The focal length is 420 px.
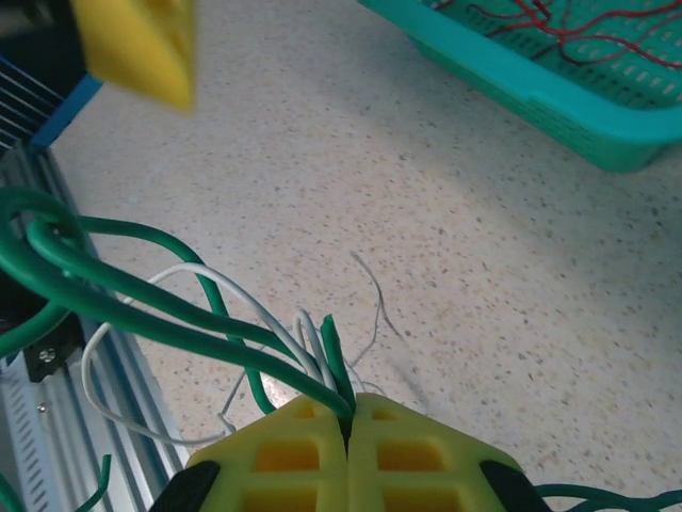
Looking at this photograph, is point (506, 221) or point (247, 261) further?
point (247, 261)

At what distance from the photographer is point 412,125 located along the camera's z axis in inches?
13.00

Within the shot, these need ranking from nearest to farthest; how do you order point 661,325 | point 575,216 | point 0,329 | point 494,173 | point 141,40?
point 141,40
point 661,325
point 575,216
point 494,173
point 0,329

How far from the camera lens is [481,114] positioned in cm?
30.8

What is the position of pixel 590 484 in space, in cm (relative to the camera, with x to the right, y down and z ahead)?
(12.7, 11.5, 21.1)

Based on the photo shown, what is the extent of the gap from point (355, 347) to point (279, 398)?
68 mm

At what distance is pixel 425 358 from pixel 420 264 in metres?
0.07

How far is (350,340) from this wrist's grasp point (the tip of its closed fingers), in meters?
0.20

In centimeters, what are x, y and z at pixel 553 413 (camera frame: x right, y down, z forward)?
(11.6, 8.4, 22.8)

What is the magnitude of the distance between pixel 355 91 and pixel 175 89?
0.26 m

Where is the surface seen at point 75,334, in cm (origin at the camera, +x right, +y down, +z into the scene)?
(-27.0, 7.5, 41.6)

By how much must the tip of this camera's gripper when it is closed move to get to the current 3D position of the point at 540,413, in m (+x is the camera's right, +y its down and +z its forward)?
(0.109, 0.051, 0.138)

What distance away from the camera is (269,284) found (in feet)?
1.11

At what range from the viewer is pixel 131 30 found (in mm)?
128

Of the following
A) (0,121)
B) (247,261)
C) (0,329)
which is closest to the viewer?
(247,261)

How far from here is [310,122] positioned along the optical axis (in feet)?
1.24

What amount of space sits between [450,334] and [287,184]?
0.631ft

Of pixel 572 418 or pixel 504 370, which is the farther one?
pixel 504 370

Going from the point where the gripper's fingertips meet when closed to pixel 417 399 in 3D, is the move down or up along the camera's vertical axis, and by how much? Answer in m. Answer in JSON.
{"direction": "down", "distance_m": 0.053}

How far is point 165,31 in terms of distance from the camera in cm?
12.5

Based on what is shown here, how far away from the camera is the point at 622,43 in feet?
0.90

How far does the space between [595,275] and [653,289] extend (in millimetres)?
29

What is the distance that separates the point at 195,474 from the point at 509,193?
0.27 metres

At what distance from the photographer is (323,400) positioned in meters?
0.08

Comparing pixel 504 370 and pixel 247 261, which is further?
pixel 247 261

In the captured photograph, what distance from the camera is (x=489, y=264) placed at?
270 mm

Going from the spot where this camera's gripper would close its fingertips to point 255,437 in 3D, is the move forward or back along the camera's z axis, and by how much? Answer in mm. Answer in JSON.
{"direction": "back", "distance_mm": 22}
